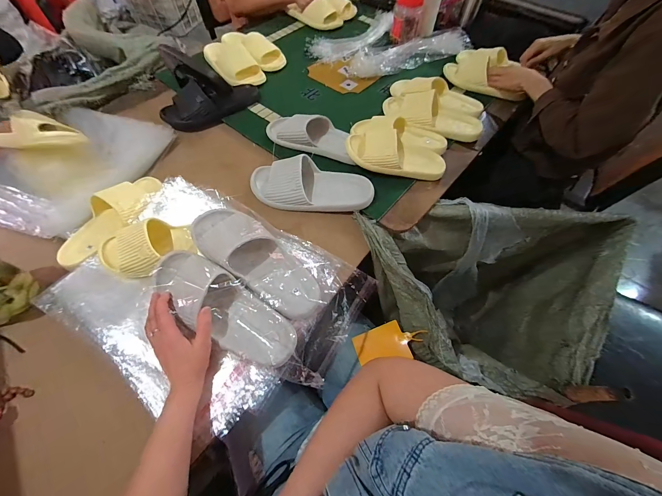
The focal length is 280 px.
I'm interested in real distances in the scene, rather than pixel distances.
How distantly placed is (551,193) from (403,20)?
0.744m

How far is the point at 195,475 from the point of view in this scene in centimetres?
80.3

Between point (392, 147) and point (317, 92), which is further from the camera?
point (317, 92)

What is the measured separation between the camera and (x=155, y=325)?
0.447 meters

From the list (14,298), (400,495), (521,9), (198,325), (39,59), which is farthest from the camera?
(521,9)

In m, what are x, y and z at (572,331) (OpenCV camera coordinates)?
(0.480, 0.165, 0.560)

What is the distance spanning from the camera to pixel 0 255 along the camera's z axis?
1.947 feet

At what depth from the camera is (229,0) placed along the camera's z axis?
104.9cm

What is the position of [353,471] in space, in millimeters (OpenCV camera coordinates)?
(23, 225, 284)

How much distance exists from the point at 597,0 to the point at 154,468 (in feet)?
5.499

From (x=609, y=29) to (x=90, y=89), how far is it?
1305 millimetres

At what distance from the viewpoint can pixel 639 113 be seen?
617 mm

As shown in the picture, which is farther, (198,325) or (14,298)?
(14,298)

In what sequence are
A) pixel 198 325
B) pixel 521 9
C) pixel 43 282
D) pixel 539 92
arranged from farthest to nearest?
pixel 521 9, pixel 539 92, pixel 43 282, pixel 198 325

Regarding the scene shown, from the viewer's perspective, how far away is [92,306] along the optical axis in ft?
1.635

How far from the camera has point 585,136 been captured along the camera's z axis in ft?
2.387

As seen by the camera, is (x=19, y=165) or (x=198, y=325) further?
(x=19, y=165)

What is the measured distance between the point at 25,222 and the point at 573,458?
88.0cm

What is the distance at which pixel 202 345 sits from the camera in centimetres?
44.0

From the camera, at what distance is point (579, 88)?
2.285 ft

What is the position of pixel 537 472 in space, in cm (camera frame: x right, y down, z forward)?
(14.2, 15.4, 19.3)

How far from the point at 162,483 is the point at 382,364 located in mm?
310

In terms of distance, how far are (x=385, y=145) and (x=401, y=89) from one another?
0.302m
